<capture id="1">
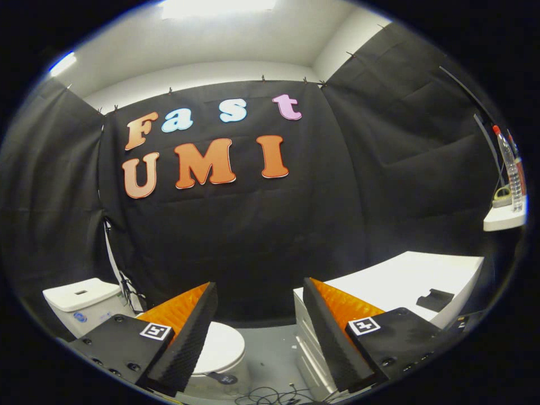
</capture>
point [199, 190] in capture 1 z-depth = 1044 mm.
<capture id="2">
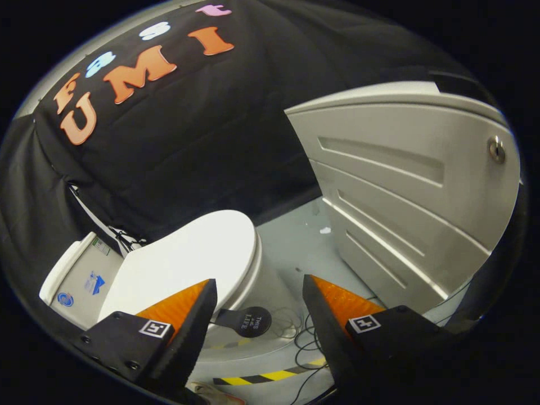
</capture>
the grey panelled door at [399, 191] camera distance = 170 mm.
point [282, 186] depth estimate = 1156 mm.
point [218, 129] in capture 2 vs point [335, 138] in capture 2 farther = Point [218, 129] in capture 2.
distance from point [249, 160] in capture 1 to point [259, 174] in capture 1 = 117 mm.
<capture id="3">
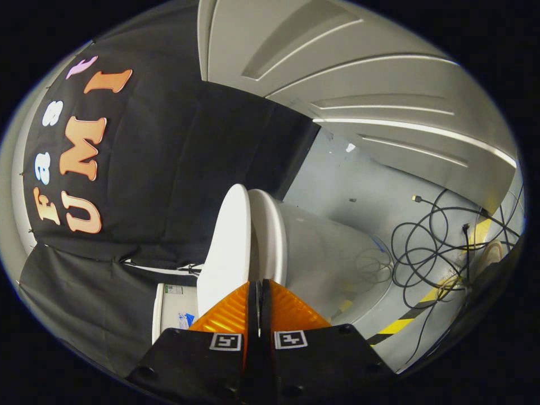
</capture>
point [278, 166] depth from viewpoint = 1114 mm.
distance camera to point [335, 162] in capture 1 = 1118 mm.
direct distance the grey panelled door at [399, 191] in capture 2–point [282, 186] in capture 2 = 994 mm.
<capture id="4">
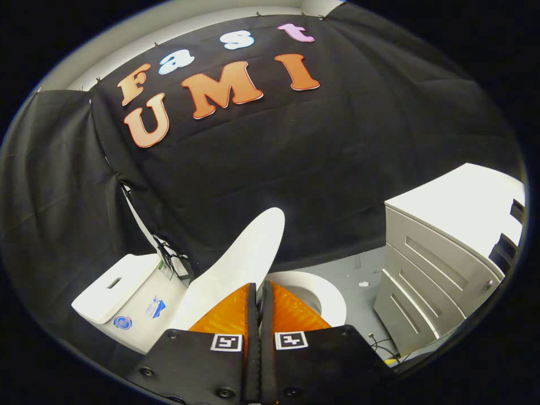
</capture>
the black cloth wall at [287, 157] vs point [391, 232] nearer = Point [391, 232].
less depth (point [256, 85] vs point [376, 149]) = Point [256, 85].
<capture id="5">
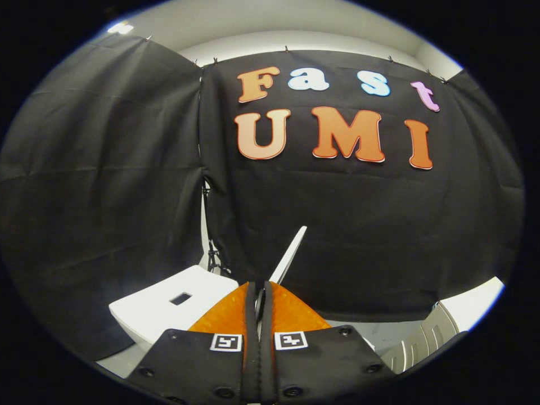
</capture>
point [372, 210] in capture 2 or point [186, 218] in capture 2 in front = Point [372, 210] in capture 2.
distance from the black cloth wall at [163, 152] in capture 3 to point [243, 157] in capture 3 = 439 mm.
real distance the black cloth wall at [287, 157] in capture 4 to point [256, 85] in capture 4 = 480 mm.
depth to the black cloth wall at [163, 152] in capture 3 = 782 mm.
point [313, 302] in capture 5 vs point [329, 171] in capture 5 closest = Point [329, 171] in capture 5.
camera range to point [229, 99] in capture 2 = 754 mm.
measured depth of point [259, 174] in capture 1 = 1071 mm.
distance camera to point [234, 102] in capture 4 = 775 mm.
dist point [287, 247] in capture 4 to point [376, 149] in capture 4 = 873 mm.
